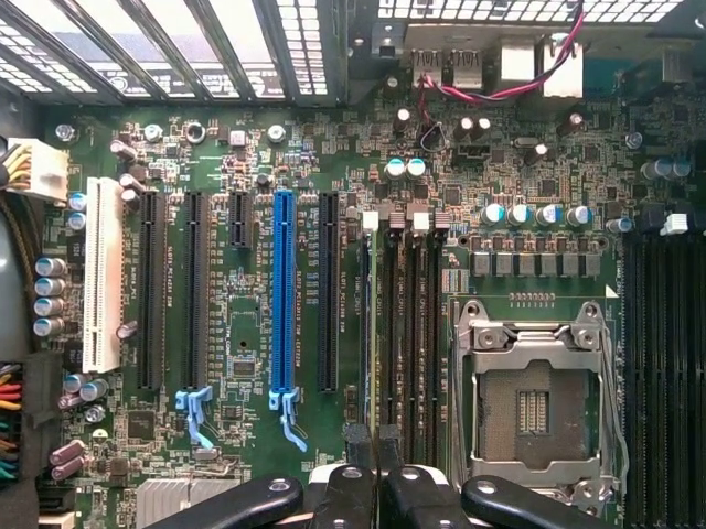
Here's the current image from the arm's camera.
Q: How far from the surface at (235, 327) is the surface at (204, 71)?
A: Approximately 11.3 cm.
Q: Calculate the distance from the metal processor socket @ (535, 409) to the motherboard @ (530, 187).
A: Approximately 10.6 cm.
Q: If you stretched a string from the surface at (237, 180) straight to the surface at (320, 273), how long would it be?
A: Approximately 6.1 cm.
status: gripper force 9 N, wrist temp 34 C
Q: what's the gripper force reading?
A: The gripper force is 9 N.
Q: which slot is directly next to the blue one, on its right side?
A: a long black slot
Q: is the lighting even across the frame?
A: No, it's bright through the vents at the top left and darker along the right side.
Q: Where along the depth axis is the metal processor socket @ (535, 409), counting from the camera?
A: Approximately 20.4 cm.
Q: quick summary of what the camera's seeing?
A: An overhead view inside an open computer case, with a green circuit board full of slots and components and black gripper parts at the bottom edge.
